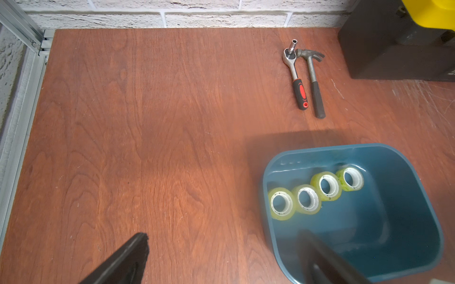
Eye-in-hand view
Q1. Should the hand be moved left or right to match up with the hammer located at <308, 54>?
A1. right

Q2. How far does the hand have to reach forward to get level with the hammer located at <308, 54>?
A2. 0.363 m

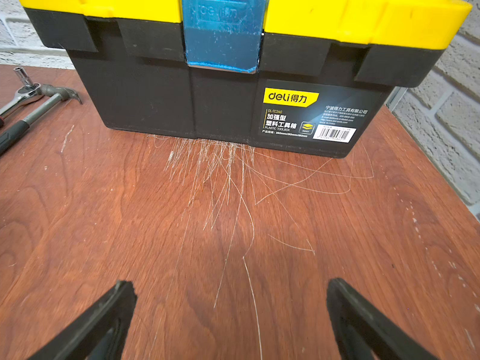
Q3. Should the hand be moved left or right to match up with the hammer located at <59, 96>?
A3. left

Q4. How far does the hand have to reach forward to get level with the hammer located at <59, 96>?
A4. 0.249 m

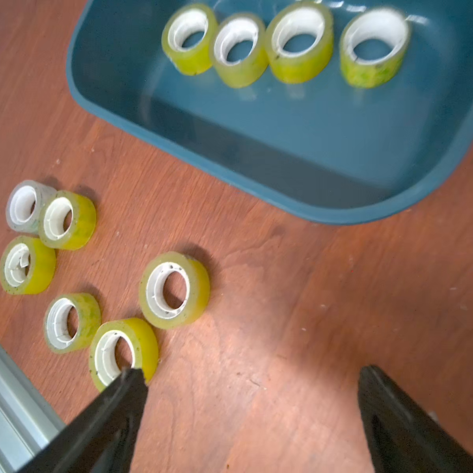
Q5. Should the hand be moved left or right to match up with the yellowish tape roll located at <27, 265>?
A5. left

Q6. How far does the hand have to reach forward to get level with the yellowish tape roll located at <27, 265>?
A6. 0.144 m

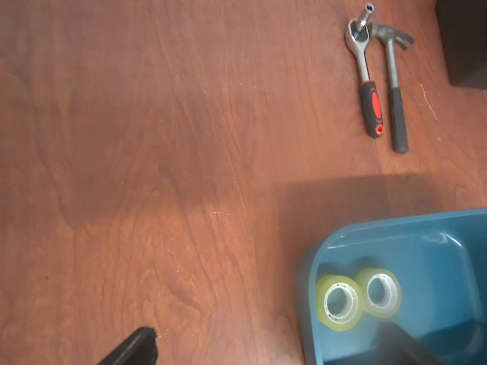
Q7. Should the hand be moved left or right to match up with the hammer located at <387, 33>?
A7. right

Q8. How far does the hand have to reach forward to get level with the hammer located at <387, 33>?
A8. 0.315 m

